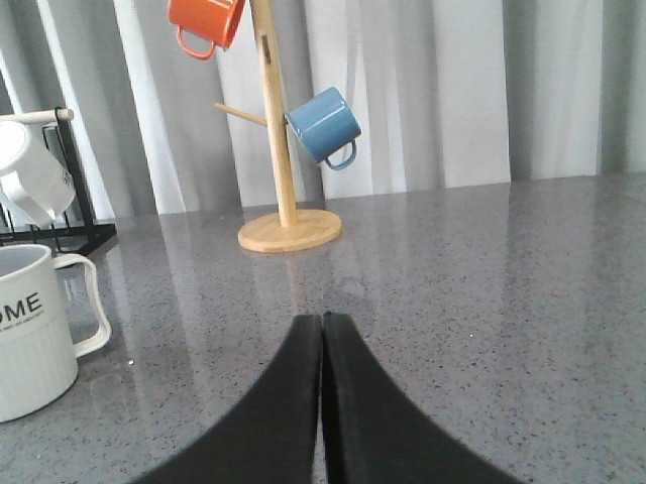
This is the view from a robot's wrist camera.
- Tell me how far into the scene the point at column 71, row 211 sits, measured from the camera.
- 0.708m.
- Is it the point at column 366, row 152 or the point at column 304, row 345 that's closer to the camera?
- The point at column 304, row 345.
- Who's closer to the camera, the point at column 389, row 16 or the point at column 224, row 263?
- The point at column 224, row 263.
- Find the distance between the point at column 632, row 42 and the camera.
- 0.694m.
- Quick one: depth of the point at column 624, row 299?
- 0.394m.
